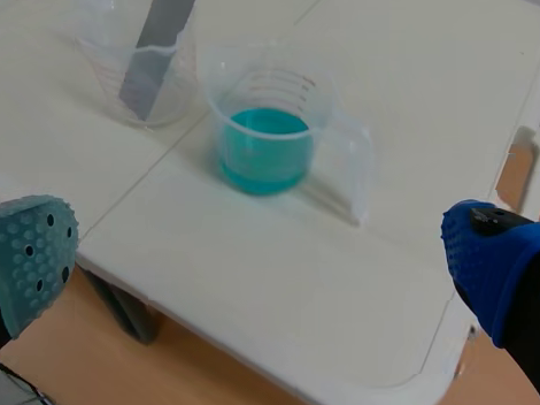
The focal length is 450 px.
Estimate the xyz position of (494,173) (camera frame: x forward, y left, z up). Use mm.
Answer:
(418, -216, 28)

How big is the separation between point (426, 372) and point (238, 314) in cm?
14.1

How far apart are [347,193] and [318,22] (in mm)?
242

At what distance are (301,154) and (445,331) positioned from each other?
17.2 centimetres

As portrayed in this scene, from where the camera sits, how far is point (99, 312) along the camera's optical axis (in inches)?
21.65

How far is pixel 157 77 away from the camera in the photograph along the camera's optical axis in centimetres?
36.5

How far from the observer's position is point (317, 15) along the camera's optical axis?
1.733 feet

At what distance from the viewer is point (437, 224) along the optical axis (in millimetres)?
379

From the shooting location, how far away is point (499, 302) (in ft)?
0.30

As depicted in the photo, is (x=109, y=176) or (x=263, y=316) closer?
(x=263, y=316)

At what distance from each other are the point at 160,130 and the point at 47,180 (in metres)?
0.10

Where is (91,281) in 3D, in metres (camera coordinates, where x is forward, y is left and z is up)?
(0.416, 0.161, -0.071)

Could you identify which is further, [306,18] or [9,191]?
[306,18]

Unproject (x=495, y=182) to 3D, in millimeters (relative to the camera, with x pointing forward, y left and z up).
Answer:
(413, -215, 19)

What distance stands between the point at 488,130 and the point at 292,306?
0.28 m

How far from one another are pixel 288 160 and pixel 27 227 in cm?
25.7

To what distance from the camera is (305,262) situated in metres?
0.35

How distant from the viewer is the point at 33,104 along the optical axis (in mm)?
422

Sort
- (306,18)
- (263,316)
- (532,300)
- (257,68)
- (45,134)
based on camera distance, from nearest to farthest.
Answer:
(532,300), (263,316), (257,68), (45,134), (306,18)

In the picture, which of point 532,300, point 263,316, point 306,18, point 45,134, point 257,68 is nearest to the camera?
point 532,300

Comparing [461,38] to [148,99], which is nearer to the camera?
[148,99]

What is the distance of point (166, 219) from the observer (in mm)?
366

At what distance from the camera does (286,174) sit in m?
0.36
